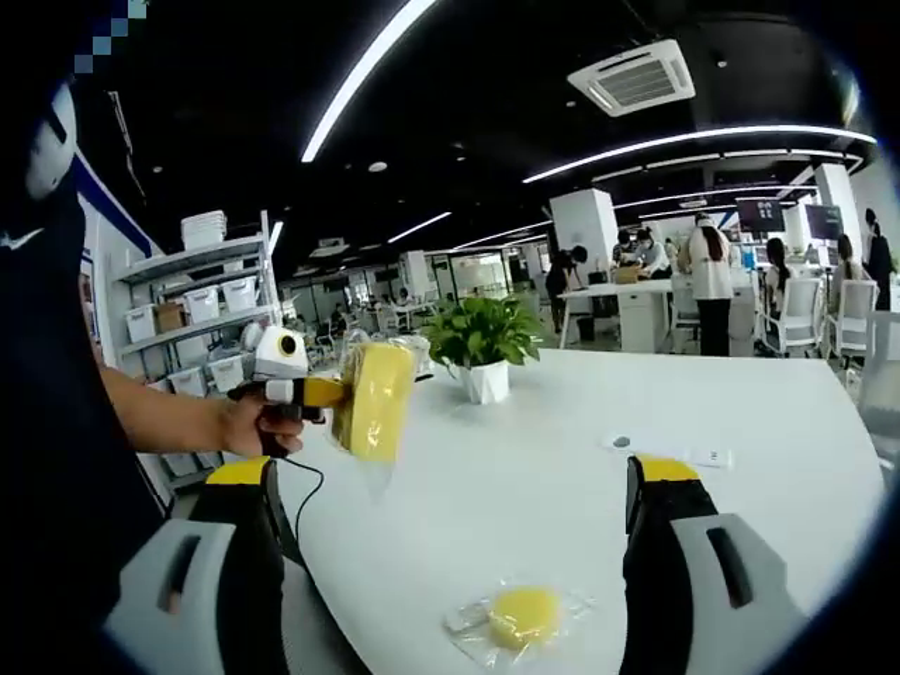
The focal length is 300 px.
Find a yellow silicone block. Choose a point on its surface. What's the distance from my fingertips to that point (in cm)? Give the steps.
Where the fingertips would meet: pixel (476, 453), depth ≈ 12.8 cm
Yellow silicone block: pixel (370, 418), depth ≈ 20.0 cm
Forward = object depth - fingertip depth = 20.0 - 12.8 = 7.2 cm
Right of the fingertips ≈ -6.9 cm
Down from the fingertips ≈ 0.6 cm
Distance = √(forward² + right² + down²) = √(7.2² + (-6.9)² + 0.6²) = 10.0 cm
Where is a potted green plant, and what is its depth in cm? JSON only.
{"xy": [480, 336], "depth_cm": 77.5}
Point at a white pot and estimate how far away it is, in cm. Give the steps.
Location: (485, 383)
Edge pixels: (464, 388), (508, 379)
Apparent span = √((508 - 464)² + (388 - 379)²) = 45 px
Actual span ≈ 13.7 cm
Depth = focal length · actual span / apparent span = 300 · 13.7 / 45 = 91.3 cm
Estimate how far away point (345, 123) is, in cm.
222.2
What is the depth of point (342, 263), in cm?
558.4
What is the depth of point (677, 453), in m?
0.423
